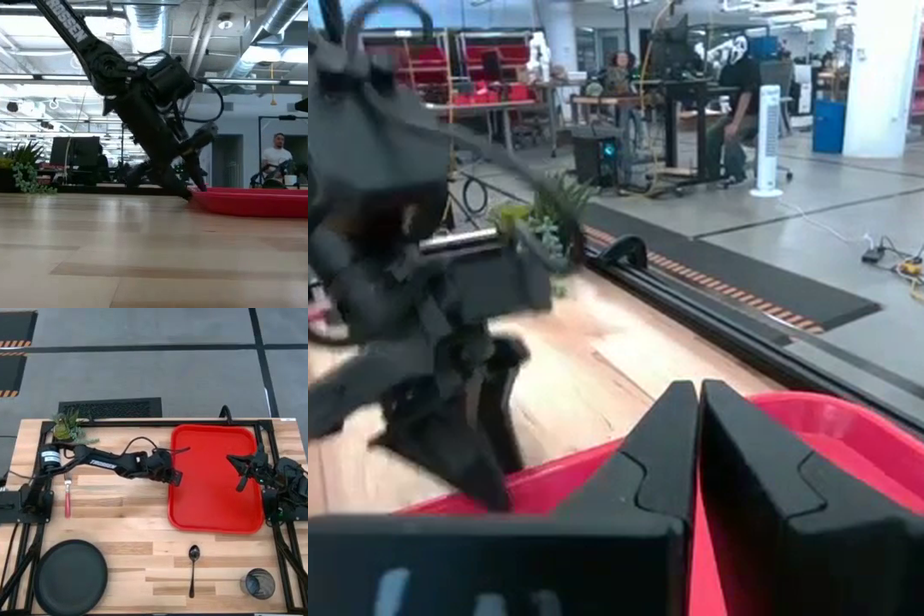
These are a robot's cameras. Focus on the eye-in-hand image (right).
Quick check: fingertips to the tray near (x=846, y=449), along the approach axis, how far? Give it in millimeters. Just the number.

215

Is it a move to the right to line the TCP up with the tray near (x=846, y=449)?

Yes

